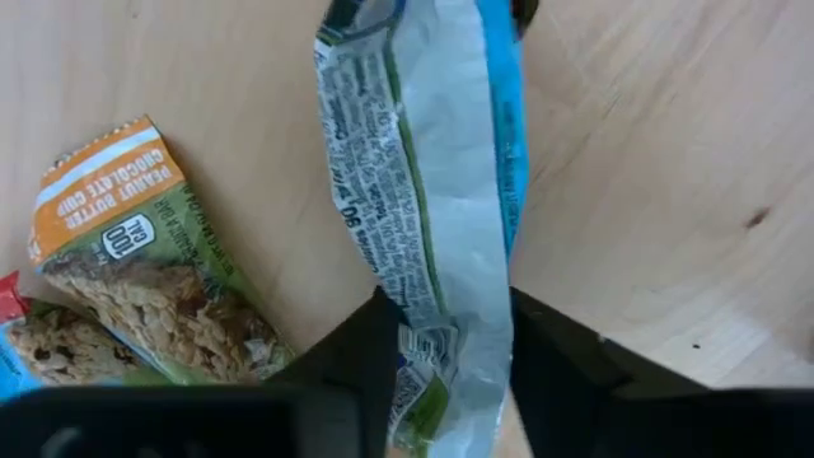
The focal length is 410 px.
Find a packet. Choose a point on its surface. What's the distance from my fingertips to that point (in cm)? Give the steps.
Where the fingertips would meet: at (448, 301), depth ≈ 10.9 cm
Packet: at (125, 248), depth ≈ 9.3 cm
Forward = object depth − fingertip depth = 9.3 − 10.9 = -1.6 cm
Right of the fingertips ≈ -7.5 cm
Down from the fingertips ≈ -1.5 cm
Total distance = √(forward² + right² + down²) = √((-1.6)² + (-7.5)² + (-1.5)²) = 7.8 cm
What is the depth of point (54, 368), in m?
0.105
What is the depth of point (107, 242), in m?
0.093
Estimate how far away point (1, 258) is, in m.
0.113
